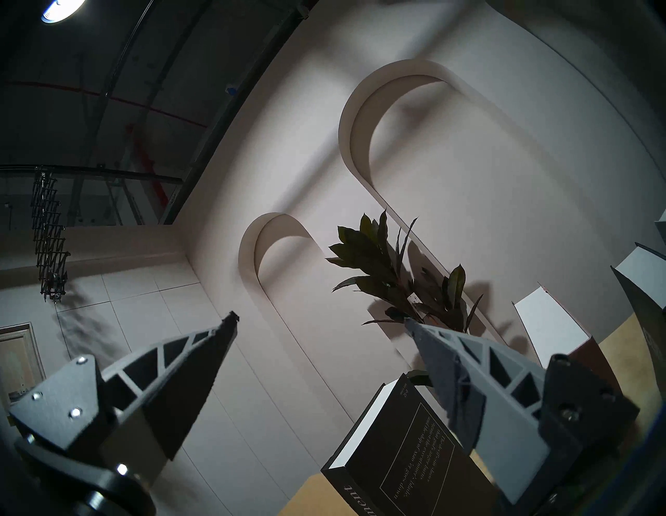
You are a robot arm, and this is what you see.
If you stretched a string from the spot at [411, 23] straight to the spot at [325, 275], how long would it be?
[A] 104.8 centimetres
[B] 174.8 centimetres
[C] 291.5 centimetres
B
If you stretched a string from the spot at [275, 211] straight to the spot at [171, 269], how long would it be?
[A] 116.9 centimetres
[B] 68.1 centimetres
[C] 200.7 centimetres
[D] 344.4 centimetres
A
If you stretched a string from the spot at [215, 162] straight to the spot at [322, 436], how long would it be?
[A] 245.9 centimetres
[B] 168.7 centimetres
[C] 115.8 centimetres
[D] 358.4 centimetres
A
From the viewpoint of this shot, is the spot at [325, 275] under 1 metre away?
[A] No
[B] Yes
A
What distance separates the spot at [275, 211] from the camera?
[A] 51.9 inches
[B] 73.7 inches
B
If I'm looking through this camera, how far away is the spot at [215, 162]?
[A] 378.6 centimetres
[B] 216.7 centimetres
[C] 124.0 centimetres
B
